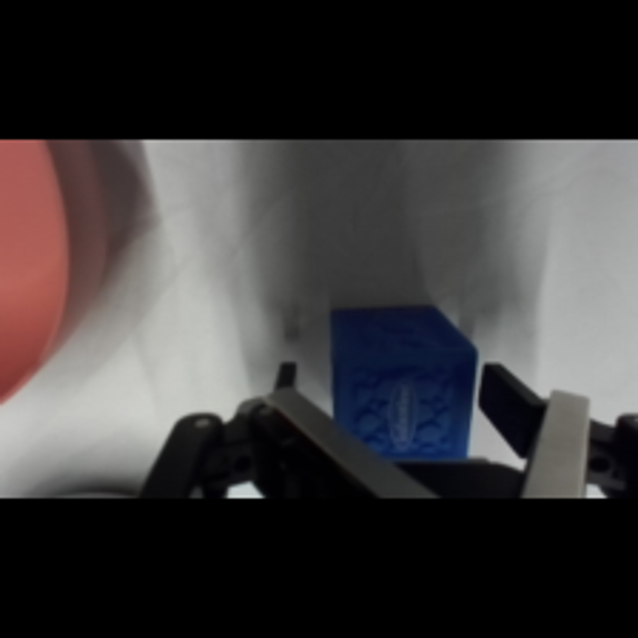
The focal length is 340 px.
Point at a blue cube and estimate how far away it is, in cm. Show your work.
Location: (400, 383)
Edges: (334, 383), (474, 383)
Apparent size = 474 - 334 = 140 px
Real size ≈ 5.2 cm
Distance from the camera = focal length * real size / apparent size = 340 * 5.2 / 140 = 12.6 cm
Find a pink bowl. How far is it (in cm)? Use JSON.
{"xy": [29, 272], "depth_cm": 16.5}
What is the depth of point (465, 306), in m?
0.164
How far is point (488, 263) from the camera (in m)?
0.158
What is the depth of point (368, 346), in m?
0.129
